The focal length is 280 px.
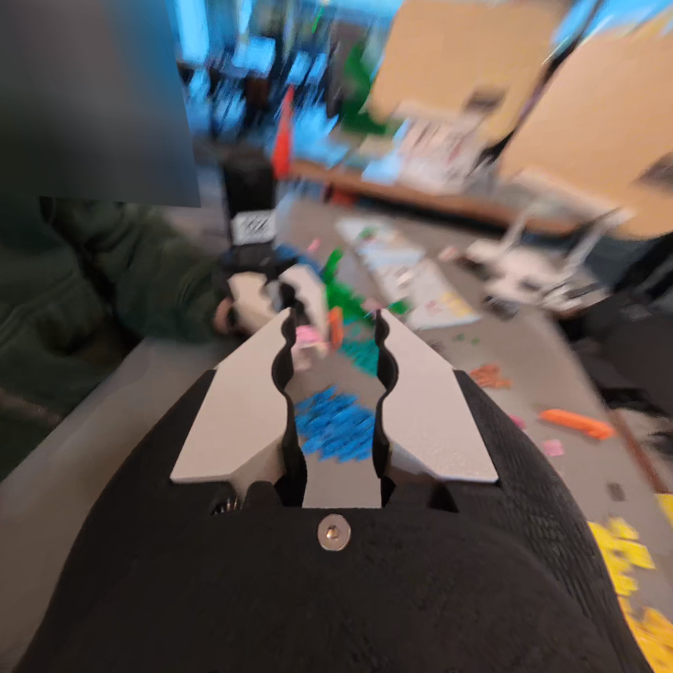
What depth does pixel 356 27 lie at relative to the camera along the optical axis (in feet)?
5.258

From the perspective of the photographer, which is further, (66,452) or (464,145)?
(464,145)

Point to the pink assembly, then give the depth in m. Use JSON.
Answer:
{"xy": [306, 337], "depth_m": 0.181}

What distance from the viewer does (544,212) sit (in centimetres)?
75.9

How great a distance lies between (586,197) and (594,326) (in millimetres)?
227

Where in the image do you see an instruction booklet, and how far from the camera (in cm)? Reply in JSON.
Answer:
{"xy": [400, 273], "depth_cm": 53.7}

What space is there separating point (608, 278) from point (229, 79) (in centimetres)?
479.7

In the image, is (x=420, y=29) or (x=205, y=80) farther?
(x=205, y=80)

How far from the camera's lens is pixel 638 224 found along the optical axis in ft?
1.372

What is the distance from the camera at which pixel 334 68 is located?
4.857 feet

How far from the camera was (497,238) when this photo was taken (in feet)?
2.604

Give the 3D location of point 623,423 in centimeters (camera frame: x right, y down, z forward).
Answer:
(36.2, 10.9, 35.6)

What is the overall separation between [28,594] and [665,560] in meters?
0.485

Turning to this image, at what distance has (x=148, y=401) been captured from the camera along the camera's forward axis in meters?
0.281

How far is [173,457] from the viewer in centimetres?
6.7

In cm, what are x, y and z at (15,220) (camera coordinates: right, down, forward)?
(-24.6, -8.9, 21.7)

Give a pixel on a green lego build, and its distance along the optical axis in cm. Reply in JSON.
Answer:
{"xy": [342, 291], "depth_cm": 45.6}

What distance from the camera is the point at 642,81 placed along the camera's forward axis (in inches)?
16.63

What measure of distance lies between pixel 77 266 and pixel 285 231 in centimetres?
40.2

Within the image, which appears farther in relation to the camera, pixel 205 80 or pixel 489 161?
pixel 205 80
